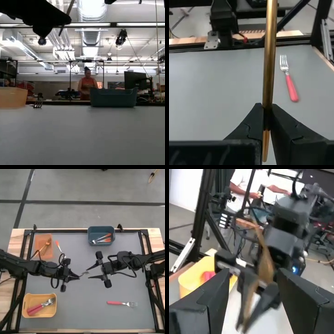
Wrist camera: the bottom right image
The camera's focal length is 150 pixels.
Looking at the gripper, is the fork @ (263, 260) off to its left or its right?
Right
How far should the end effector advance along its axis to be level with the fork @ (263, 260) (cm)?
10.7 cm
